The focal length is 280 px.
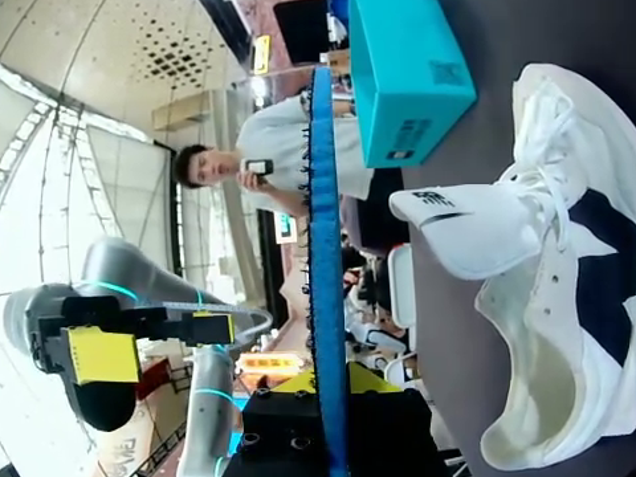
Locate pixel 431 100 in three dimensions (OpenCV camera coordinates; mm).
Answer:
(148, -191, 322)

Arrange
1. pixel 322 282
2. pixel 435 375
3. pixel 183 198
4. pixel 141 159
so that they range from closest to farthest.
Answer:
pixel 322 282, pixel 435 375, pixel 141 159, pixel 183 198

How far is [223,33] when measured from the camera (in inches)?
189.85

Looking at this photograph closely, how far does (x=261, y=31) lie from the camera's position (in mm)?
5239

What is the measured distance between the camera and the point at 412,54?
1.014 feet

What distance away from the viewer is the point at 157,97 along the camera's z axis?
5205 mm

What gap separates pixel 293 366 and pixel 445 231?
5.076 meters

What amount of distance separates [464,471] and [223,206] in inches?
276.46

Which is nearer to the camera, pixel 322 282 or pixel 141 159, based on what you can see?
pixel 322 282

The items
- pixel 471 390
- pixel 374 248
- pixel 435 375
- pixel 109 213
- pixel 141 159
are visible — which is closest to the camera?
pixel 471 390

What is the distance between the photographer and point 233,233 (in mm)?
6944

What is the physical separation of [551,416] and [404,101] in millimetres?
382

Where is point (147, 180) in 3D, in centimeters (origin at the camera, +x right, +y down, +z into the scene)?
(-390.1, -138.0, 544.6)

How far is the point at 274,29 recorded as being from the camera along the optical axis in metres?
5.215

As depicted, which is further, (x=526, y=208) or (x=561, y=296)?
(x=526, y=208)

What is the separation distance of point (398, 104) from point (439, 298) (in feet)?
1.497

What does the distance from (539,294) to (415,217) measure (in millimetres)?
75

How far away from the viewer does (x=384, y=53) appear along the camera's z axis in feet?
1.026

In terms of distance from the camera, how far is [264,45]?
5.209 meters

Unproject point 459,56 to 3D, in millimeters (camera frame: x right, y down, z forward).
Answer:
(195, -270, 302)

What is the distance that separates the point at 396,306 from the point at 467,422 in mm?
917

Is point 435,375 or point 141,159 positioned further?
point 141,159

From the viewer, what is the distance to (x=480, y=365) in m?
0.367
